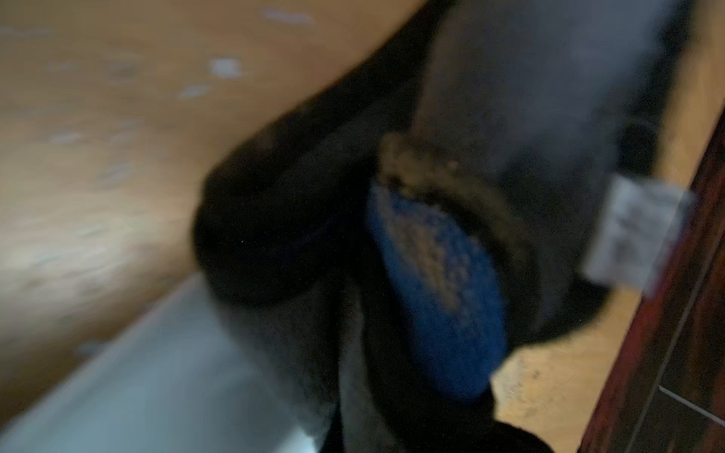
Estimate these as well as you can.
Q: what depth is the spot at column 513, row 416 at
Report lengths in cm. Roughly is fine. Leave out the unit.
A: 25
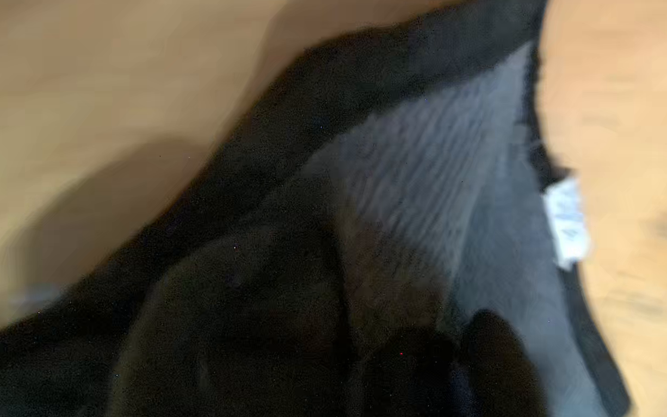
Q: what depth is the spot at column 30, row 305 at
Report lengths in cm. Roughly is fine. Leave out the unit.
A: 9
